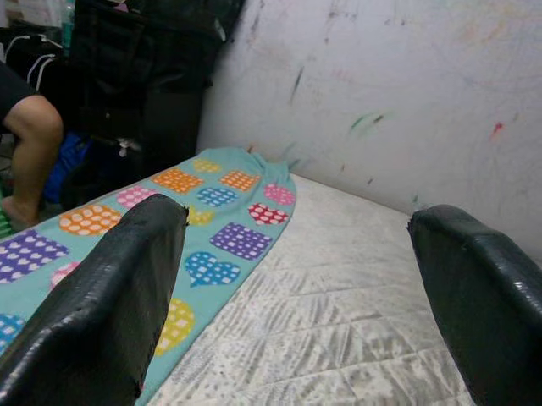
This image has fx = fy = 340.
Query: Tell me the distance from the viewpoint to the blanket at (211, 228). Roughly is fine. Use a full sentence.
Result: The depth of the blanket at (211, 228) is 0.91 m.
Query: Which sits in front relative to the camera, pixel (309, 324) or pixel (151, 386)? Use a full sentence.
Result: Between pixel (151, 386) and pixel (309, 324), the nearer to the camera turns out to be pixel (151, 386).
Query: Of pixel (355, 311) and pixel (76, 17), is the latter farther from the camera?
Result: Yep
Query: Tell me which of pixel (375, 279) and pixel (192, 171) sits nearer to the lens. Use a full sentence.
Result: Out of pixel (375, 279) and pixel (192, 171), closest to the camera is pixel (375, 279).
